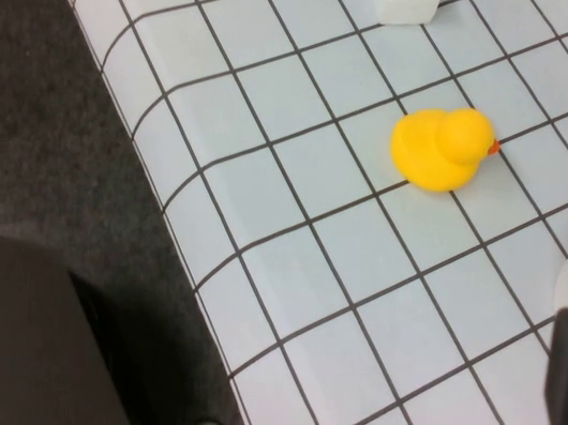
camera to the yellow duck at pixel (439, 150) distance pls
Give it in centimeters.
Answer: 34.9 centimeters
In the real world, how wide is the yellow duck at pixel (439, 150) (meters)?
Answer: 0.056 meters
